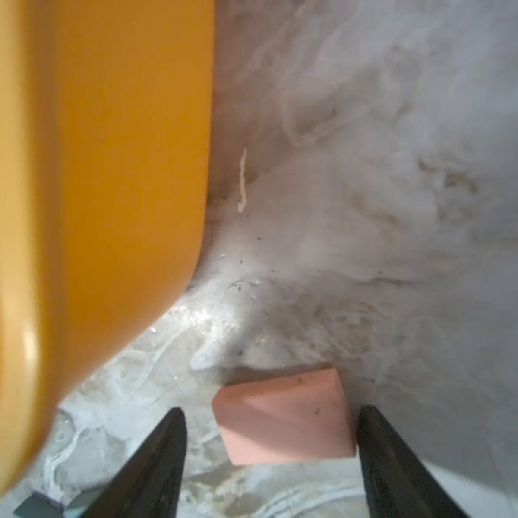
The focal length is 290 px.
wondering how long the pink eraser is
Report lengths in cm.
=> Roughly 4.5 cm.
